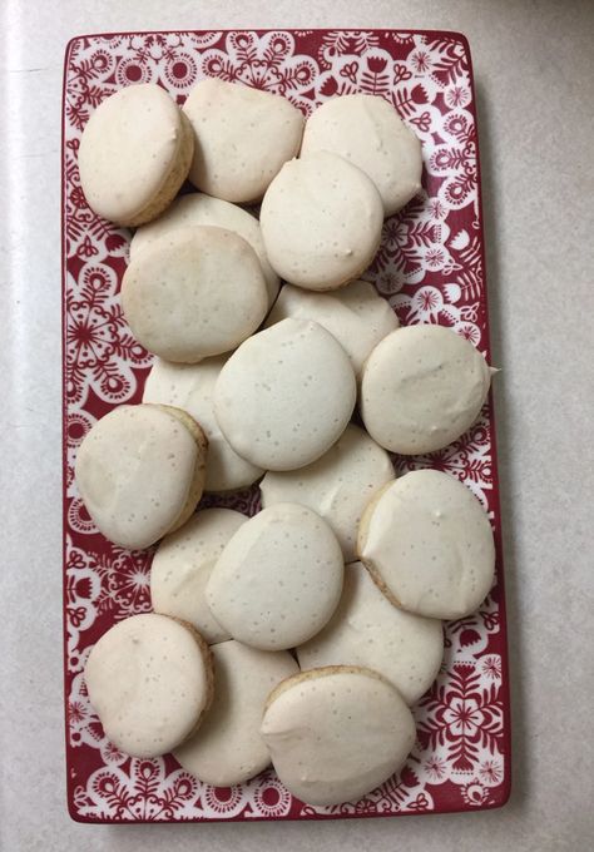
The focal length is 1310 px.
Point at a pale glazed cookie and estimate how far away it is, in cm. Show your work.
Pixel: (336, 733)
Edge pixels: (266, 743), (414, 722)
Size in the image = √((414 − 266)² + (743 − 722)²) = 149 px
Physical size ≈ 5.7 cm
Distance = focal length × physical size / size in the image = 1310 × 5.7 / 149 = 50.1 cm
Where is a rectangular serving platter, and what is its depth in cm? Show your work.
Pixel: (118, 375)
Edge pixels: (281, 813), (293, 30)
Size in the image = √((293 − 281)² + (813 − 30)²) = 783 px
Physical size ≈ 31.7 cm
Distance = focal length × physical size / size in the image = 1310 × 31.7 / 783 = 53.0 cm
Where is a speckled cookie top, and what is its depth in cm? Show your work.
Pixel: (286, 395)
Edge pixels: (248, 459), (323, 328)
Size in the image = √((323 − 248)² + (459 − 328)²) = 151 px
Physical size ≈ 5.8 cm
Distance = focal length × physical size / size in the image = 1310 × 5.8 / 151 = 50.3 cm
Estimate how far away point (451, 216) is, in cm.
54.1
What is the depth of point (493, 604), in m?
0.53
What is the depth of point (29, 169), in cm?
56.9
